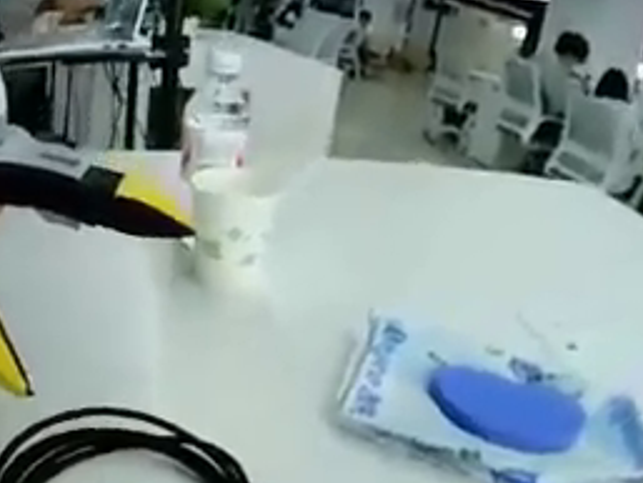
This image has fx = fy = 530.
What's the depth of point (x=236, y=454) in this frame? Tell me briefly. Roughly 26.9 centimetres from the viewpoint.
What's the depth of point (x=599, y=259) in this frame? Tell me briefly. Roughly 65.2 centimetres from the viewpoint.
What's the depth of point (x=404, y=384) in this frame? Tell me briefly. Roughly 33.8 centimetres from the viewpoint.
